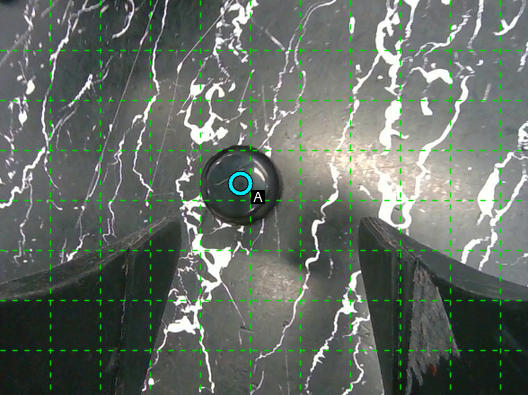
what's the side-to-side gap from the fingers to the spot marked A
0.8 inches left
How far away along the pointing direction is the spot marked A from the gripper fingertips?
Approximately 2.0 inches
